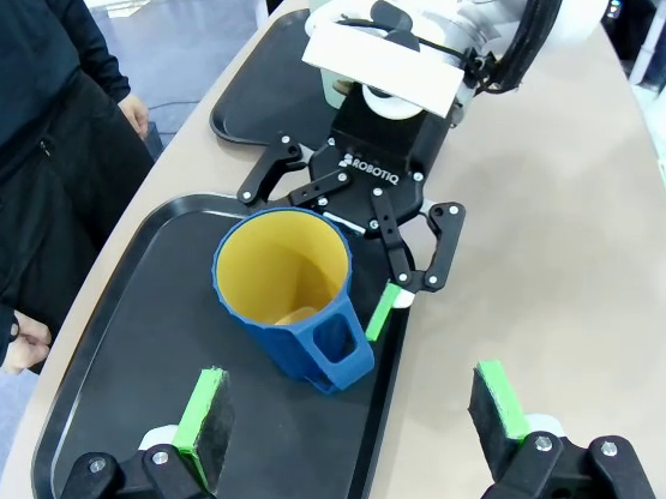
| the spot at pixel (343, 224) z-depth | 296 millimeters |
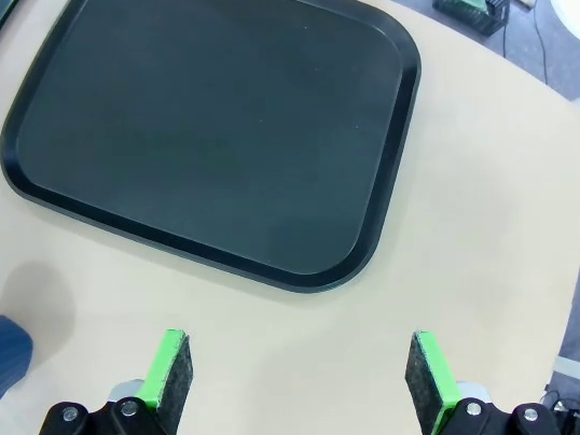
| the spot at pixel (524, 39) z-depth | 1412 millimeters |
